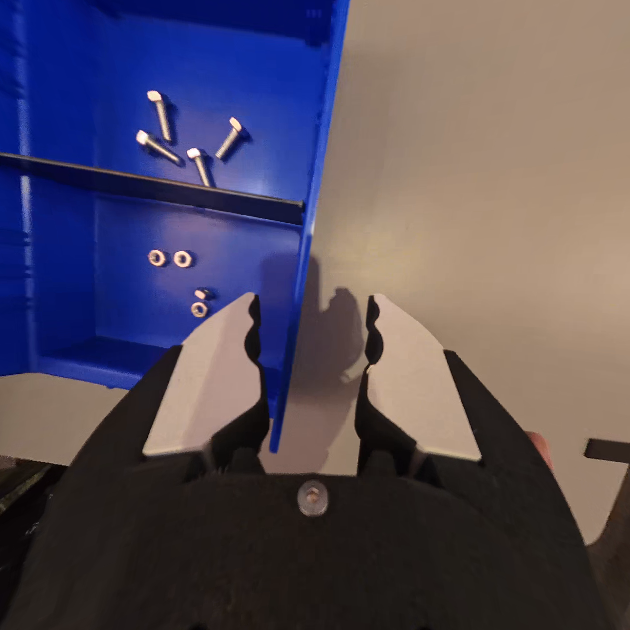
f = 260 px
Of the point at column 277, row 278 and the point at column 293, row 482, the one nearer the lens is the point at column 293, row 482.
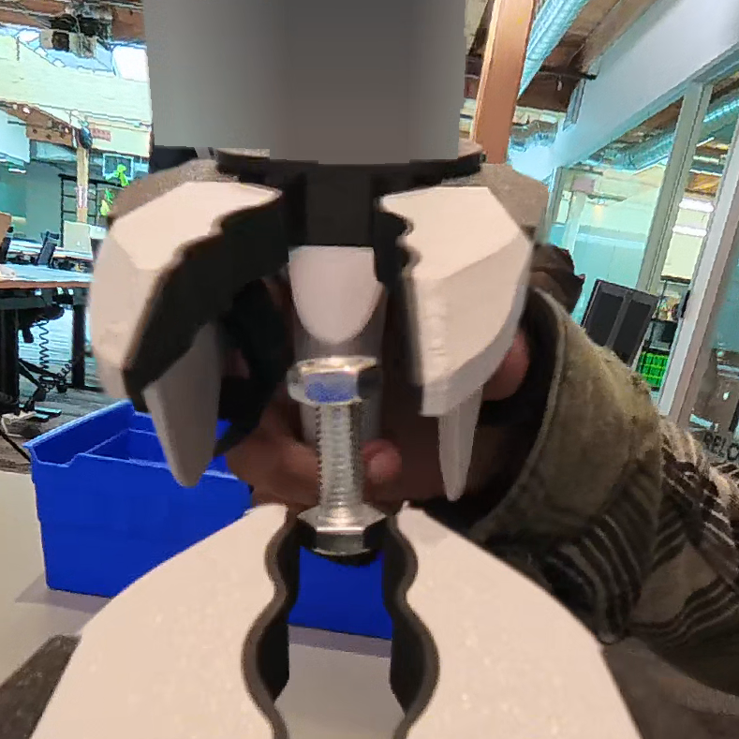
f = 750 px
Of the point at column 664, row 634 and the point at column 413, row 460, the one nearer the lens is the point at column 413, row 460.
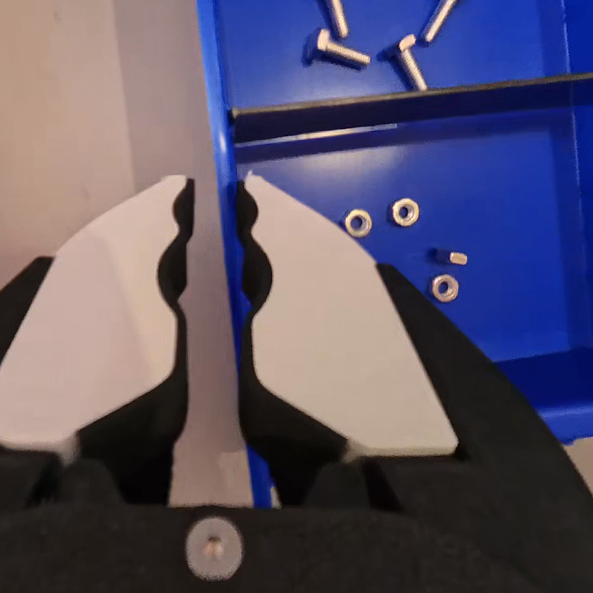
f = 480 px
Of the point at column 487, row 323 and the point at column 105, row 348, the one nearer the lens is the point at column 105, row 348.
